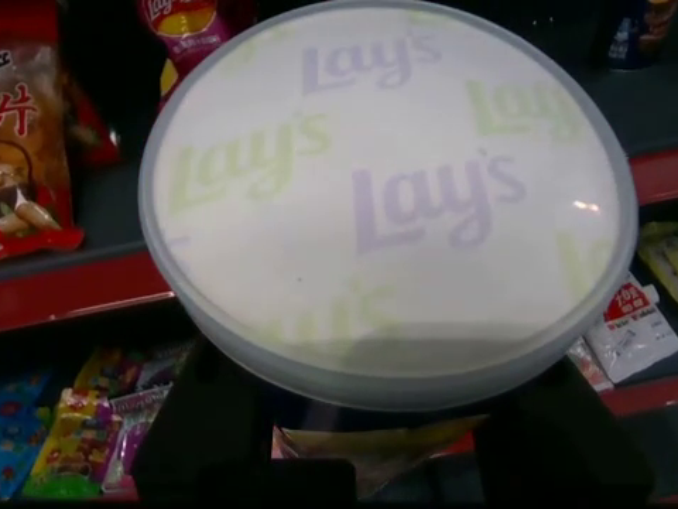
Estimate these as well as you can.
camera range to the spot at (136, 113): 53.9 cm
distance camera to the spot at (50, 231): 36.9 cm
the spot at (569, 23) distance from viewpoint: 59.0 cm
